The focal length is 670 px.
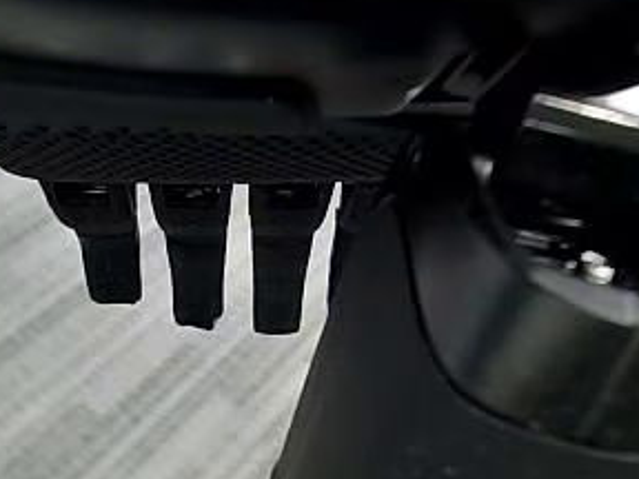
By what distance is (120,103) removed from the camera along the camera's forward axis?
0.060m

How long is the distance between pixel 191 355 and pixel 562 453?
60.5cm

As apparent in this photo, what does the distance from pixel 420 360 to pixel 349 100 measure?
0.076 ft

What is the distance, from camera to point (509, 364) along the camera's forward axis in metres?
0.054

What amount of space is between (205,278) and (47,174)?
0.092 meters

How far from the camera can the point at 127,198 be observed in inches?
4.91

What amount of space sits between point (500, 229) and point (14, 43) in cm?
4.2

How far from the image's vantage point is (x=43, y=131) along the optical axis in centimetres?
6.9

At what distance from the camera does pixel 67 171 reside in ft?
0.263

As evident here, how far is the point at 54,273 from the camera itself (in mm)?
664

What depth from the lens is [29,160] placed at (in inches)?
3.04

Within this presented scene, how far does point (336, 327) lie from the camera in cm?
6.8

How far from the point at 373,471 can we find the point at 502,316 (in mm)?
20

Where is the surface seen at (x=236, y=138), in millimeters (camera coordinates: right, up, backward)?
(-9, 10, -70)

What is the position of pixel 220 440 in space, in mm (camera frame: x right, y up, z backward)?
(-89, -180, -584)

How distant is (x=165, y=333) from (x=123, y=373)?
2.36 inches

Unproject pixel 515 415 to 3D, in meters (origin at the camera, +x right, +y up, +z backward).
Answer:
(0.016, -0.014, -0.055)

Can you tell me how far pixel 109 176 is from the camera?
3.26 inches
